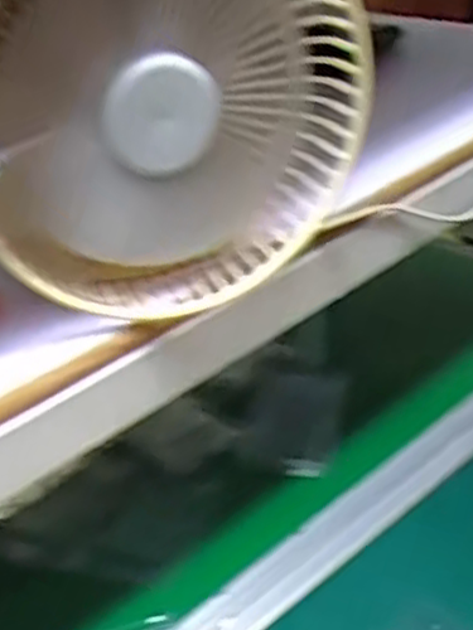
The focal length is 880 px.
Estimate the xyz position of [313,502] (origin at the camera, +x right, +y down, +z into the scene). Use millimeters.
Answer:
(59, 142, 665)

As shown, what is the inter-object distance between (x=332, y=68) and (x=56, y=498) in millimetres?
379

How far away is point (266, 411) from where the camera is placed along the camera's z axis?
0.740 meters

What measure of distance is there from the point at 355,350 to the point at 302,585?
28.4cm

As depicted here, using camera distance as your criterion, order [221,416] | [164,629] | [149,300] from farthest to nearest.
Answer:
[221,416], [164,629], [149,300]

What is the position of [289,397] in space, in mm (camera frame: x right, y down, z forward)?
(45, 71, 756)

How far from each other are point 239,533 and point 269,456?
0.084 meters

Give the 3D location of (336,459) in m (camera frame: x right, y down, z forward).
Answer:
(0.078, 0.114, 0.694)

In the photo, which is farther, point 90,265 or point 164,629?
point 164,629

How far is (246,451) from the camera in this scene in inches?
27.88

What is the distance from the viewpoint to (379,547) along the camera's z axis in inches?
23.80

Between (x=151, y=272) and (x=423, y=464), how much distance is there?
0.309 m

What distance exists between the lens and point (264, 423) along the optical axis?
730 millimetres

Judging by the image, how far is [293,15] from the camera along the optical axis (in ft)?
1.451

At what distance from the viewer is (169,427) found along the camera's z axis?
725 millimetres

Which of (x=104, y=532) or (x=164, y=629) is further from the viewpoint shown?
(x=104, y=532)

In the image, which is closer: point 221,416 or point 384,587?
point 384,587

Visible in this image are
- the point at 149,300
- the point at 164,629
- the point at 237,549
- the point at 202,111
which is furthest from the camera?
the point at 237,549

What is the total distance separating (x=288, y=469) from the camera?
69.0cm

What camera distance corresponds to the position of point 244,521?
2.126 feet

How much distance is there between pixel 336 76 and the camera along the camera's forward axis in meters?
0.461

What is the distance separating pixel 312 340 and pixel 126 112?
0.446 meters
